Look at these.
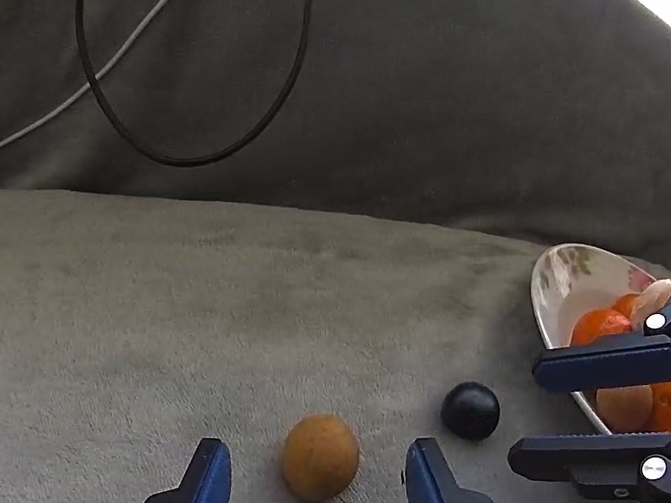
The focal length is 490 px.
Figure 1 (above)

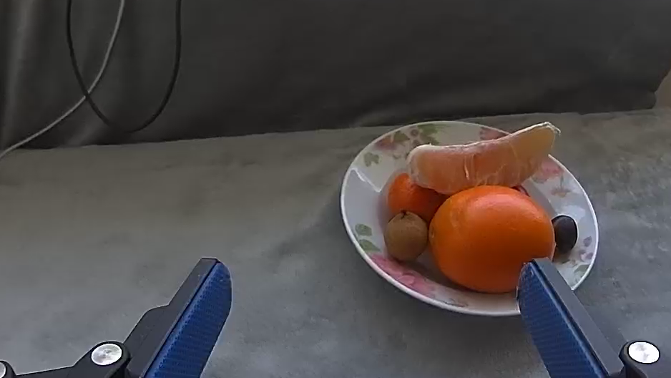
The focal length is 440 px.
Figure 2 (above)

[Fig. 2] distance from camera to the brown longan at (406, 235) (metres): 0.251
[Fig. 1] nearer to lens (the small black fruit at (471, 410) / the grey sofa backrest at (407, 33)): small black fruit
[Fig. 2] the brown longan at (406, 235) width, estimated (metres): 0.026
